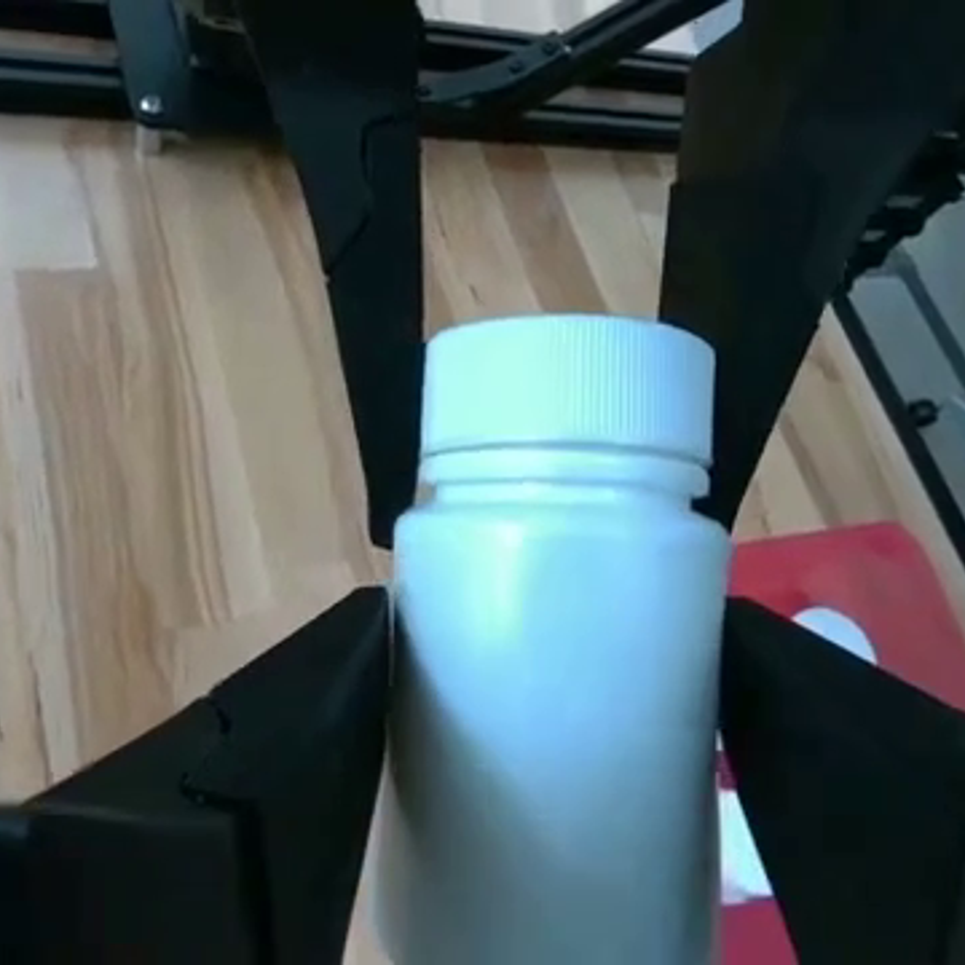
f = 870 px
Q: move needed by the fingertips to reach the white pill bottle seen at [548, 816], gripper frame
A: left 0.3 centimeters, down 0.8 centimeters and back 2.3 centimeters
Q: The distance from the gripper fingertips to the largest bottle cap is what?
A: 3.6 centimeters
